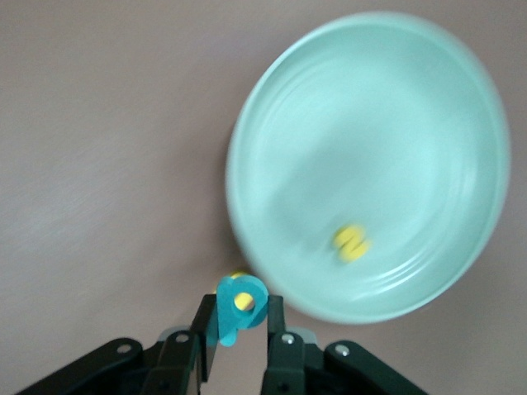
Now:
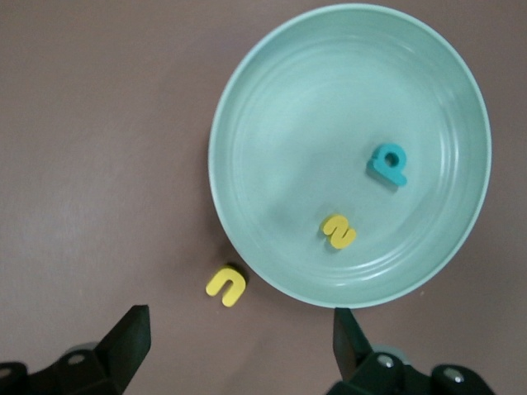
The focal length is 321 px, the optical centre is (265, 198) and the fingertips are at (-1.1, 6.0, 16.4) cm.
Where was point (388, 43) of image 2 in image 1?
[410, 61]
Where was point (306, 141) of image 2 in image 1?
[324, 150]
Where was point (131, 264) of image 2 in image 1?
[136, 267]
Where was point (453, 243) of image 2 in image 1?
[461, 262]
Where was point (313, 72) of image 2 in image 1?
[335, 83]
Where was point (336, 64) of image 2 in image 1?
[358, 76]
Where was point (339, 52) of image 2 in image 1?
[362, 65]
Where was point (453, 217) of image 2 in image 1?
[464, 234]
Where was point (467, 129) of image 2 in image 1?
[479, 153]
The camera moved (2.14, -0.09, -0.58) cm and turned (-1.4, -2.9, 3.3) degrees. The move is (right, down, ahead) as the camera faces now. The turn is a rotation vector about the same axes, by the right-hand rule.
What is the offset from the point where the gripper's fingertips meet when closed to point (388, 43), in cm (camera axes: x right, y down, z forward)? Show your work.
Match in image 1: (410, 61)
Lens distortion: small
With the camera's turn undone = (410, 61) rotated by (1.4, 2.9, -3.3) degrees = (423, 39)
Parallax in x = 423 − 388 = 35 px
Pixels from centre = 423 − 265 = 158 px
Depth = (focal length × move right − pixels from centre × move ahead) / parallax = (321 × 2.14 − 158 × (-0.58)) / 35 = (686.94 − (-91.64)) / 35 = 778.58 / 35 = 22.2 cm
Right of the camera ≈ 8.7 cm
Down from the camera ≈ -10.9 cm
From the fingertips = (right, down, depth) − fingertips = (8.7, -10.9, 22.2) − (-1.1, 6.0, 16.4) = (9.8, -16.9, 5.8) cm
Would closing now pinch that exact spot? no
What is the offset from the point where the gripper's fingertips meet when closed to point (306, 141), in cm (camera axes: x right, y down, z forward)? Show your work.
Match in image 1: (324, 150)
Lens distortion: small
With the camera's turn undone = (324, 150) rotated by (1.4, 2.9, -3.3) degrees = (338, 138)
Parallax in x = 338 − 306 = 32 px
Pixels from centre = 338 − 265 = 73 px
Depth = (focal length × move right − pixels from centre × move ahead) / parallax = (321 × 2.14 − 73 × (-0.58)) / 32 = (686.94 − (-42.34)) / 32 = 729.28 / 32 = 22.8 cm
Right of the camera = (x − centre x) × depth / focal length = (306 − 265) × 22.8 / 321 = 2.9 cm
Down from the camera = (y − centre y) × depth / focal length = (141 − 198) × 22.8 / 321 = -4.0 cm
From the fingertips = (right, down, depth) − fingertips = (2.9, -4.0, 22.8) − (-1.1, 6.0, 16.4) = (4.0, -10.0, 6.4) cm
Would closing now pinch that exact spot? no
